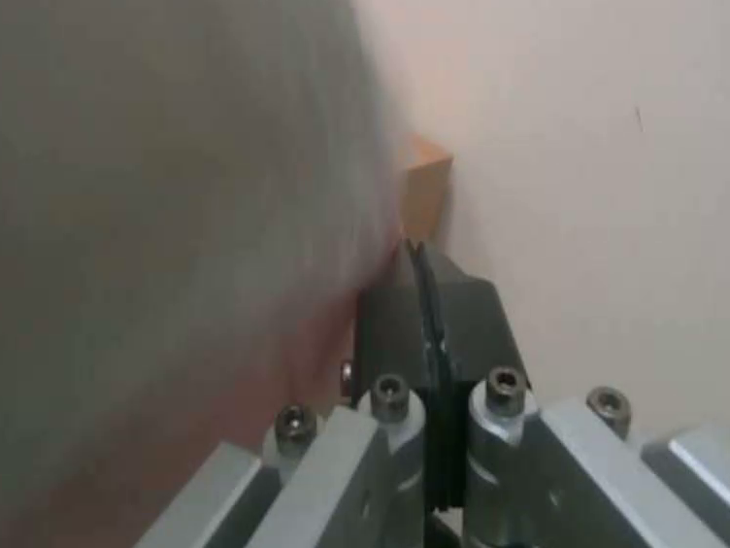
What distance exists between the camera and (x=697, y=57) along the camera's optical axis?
0.447 m

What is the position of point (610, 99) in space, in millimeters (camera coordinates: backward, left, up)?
(-492, -262, 140)

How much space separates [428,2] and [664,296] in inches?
14.61

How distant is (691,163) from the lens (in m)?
0.468

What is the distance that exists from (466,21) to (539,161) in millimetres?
150

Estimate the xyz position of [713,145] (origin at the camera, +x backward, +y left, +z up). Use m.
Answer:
(-0.456, -0.347, 0.096)

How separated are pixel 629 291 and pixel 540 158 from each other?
151mm

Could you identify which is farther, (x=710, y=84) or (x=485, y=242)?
(x=485, y=242)

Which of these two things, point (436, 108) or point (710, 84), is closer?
point (710, 84)

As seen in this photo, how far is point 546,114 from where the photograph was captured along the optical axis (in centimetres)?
52.7

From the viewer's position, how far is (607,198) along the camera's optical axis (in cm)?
51.4

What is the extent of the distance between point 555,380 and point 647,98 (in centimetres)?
26.6

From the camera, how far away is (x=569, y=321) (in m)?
0.563

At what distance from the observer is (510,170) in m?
0.561

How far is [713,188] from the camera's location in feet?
1.519

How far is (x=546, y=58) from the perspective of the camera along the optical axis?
51.5 cm

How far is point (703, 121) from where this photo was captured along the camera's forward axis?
456 mm

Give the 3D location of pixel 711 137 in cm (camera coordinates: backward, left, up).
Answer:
(-45.6, -34.5, 10.2)

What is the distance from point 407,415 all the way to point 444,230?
0.538 m

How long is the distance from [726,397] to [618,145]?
0.235m
